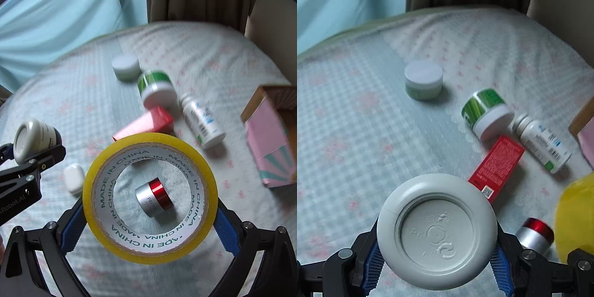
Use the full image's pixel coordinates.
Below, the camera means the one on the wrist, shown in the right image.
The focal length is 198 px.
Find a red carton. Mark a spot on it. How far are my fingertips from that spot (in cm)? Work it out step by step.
Where the fingertips would meet: pixel (437, 218), depth: about 13.1 cm
Red carton: pixel (497, 167), depth: about 25.4 cm
Forward = object depth - fingertip depth = 25.4 - 13.1 = 12.3 cm
Right of the fingertips: about 7.9 cm
Down from the fingertips: about -3.4 cm
Total distance = sqrt(forward^2 + right^2 + down^2) = sqrt(12.3^2 + 7.9^2 + (-3.4)^2) = 15.0 cm
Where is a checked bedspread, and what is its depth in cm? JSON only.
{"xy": [309, 162], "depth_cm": 27.8}
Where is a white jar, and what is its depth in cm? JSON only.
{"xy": [437, 231], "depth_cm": 8.5}
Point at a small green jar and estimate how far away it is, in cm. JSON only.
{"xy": [423, 80], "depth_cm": 31.1}
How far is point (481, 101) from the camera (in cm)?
27.2
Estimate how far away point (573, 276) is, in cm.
5.9
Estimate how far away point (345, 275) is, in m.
0.063
